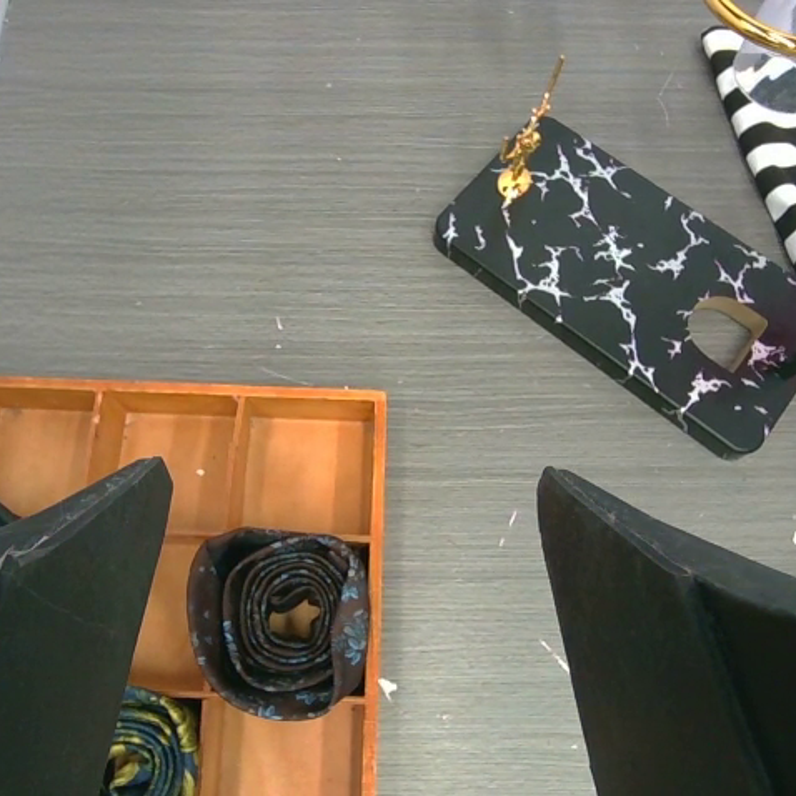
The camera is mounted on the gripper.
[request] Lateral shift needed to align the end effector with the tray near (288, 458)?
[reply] Left 45mm.
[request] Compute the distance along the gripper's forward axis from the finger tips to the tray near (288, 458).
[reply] 158mm.
